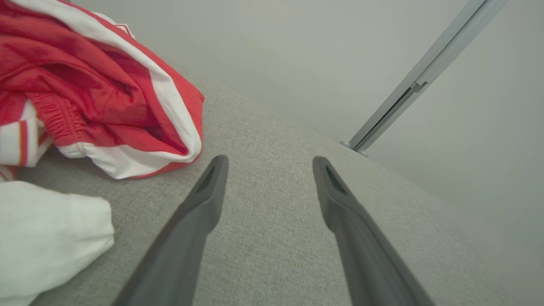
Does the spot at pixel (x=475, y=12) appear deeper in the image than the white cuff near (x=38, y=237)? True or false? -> true
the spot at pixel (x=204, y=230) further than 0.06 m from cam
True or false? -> true
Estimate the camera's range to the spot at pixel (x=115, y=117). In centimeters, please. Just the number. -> 15.9
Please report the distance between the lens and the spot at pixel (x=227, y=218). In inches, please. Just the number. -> 7.7
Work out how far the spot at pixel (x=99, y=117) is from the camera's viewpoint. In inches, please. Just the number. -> 6.1
